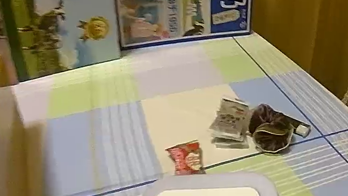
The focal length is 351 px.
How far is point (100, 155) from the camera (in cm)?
43.7
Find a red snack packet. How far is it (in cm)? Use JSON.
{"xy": [186, 158], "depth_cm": 40.5}
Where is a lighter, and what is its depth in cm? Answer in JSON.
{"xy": [300, 128], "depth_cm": 46.5}
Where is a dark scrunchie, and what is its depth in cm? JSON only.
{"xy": [270, 132], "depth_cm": 42.2}
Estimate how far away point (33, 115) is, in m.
0.504
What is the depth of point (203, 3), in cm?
66.5
